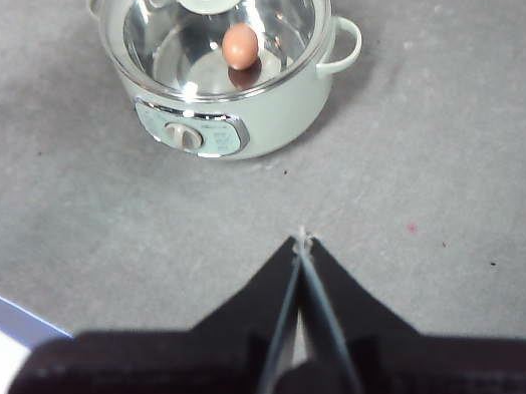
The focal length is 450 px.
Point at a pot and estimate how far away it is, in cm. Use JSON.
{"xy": [165, 15], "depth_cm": 52.9}
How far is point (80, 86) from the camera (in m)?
0.593
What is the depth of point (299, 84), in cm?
45.1
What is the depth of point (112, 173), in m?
0.535
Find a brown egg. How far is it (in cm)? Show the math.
Position in the image: (239, 42)
Endpoints: (239, 23), (239, 69)
Span in the image = 69 − 23 = 46 px
True span ≈ 5.3 cm
Depth = focal length × true span ÷ span in the image = 450 × 5.3 ÷ 46 = 51.8 cm
